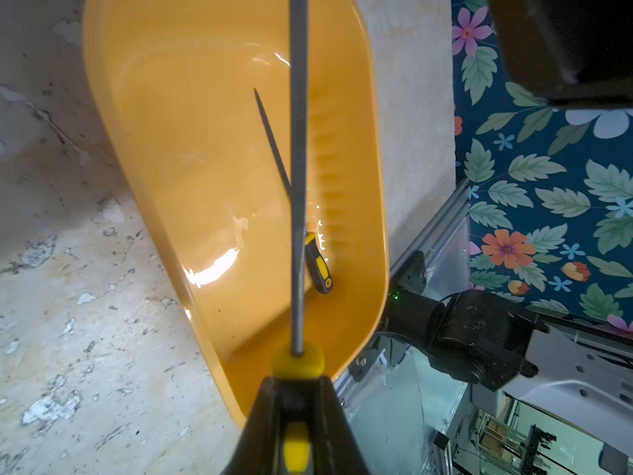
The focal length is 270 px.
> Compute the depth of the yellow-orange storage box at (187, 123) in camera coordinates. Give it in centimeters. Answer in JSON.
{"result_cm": 16.2}
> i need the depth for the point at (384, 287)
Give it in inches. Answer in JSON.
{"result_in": 9.5}
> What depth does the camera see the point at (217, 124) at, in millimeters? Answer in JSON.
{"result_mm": 175}
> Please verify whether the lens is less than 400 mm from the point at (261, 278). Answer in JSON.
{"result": true}
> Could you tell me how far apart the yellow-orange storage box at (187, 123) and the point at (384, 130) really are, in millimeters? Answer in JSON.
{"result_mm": 233}
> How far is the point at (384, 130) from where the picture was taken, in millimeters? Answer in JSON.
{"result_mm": 322}
